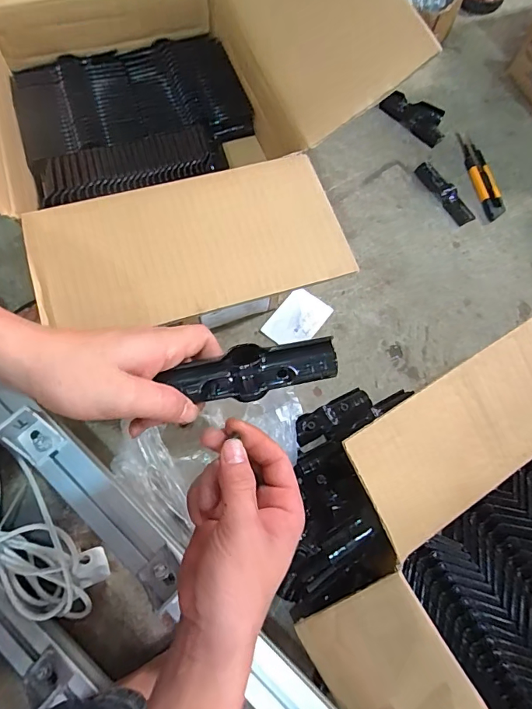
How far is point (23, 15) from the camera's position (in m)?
0.504

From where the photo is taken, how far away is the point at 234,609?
0.843 ft

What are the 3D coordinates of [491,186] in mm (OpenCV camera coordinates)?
(380, -283, 730)

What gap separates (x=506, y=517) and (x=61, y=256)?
0.534 metres

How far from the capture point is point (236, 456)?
0.290m

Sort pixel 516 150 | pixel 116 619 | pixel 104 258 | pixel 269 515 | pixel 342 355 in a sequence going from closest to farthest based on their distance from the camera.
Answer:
pixel 269 515, pixel 104 258, pixel 116 619, pixel 342 355, pixel 516 150

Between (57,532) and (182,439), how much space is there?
178 mm

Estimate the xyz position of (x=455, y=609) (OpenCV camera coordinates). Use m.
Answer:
(0.201, 0.271, 0.461)

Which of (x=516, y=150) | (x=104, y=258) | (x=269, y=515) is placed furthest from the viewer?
(x=516, y=150)

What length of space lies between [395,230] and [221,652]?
0.648 metres

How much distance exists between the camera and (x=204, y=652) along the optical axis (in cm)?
25.4

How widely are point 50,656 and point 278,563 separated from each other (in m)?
0.343

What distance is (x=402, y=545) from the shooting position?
410 millimetres

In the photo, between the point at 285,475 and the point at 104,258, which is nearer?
the point at 285,475

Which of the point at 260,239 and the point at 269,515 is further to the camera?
the point at 260,239

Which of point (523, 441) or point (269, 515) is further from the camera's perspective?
point (523, 441)

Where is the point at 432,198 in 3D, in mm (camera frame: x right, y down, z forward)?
(283, -266, 740)

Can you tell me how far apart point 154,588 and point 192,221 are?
0.325 m

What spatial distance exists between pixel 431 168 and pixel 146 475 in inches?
26.76

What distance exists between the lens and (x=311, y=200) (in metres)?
0.388

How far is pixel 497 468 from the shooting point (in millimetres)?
445

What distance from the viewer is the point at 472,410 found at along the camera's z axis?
43.0 cm

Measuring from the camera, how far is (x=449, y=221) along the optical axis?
72.7cm
